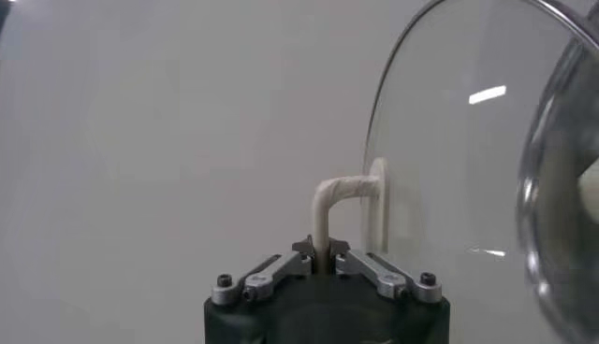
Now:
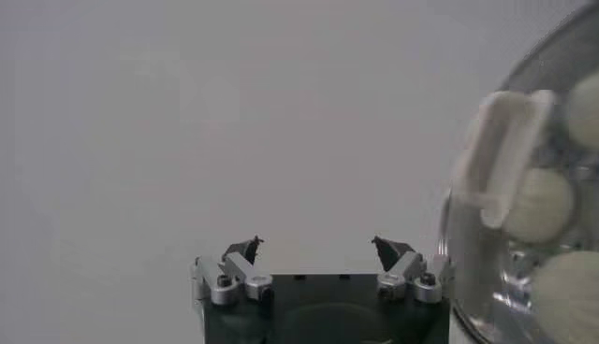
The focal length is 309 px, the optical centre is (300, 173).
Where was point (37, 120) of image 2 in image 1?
[90, 223]
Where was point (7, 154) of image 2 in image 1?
[71, 261]
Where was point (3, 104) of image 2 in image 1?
[61, 216]
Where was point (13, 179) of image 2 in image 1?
[79, 283]
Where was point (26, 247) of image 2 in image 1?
out of view
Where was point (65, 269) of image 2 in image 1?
out of view
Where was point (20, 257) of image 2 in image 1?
out of view
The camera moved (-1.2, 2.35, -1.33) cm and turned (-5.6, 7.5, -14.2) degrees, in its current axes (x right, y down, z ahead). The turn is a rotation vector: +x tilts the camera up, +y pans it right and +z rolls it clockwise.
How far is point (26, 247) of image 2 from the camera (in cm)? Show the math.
In image 1: out of view, so can't triangulate
Depth by eye ≈ 48.0 cm
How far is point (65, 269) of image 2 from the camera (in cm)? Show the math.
In image 1: out of view, so can't triangulate
Depth by eye ≈ 48.3 cm
